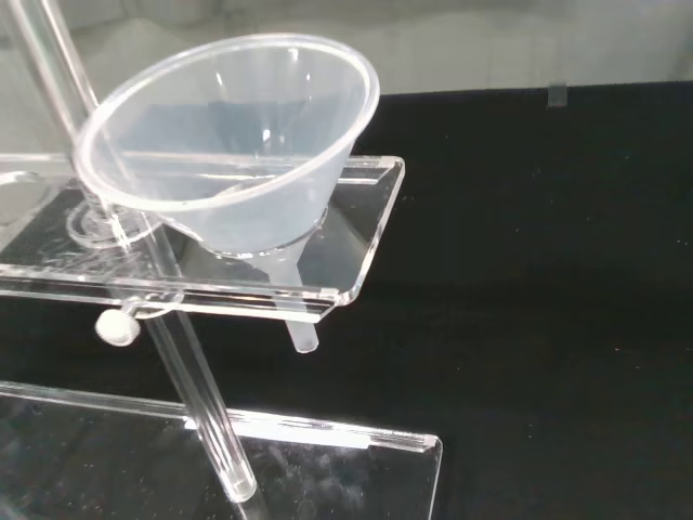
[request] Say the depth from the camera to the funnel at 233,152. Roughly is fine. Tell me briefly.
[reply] Roughly 9 in from the viewpoint.
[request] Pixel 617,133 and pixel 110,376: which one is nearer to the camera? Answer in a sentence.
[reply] Pretty sure it's pixel 110,376.
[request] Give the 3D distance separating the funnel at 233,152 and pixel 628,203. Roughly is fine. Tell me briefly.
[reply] Estimated: 15 in.
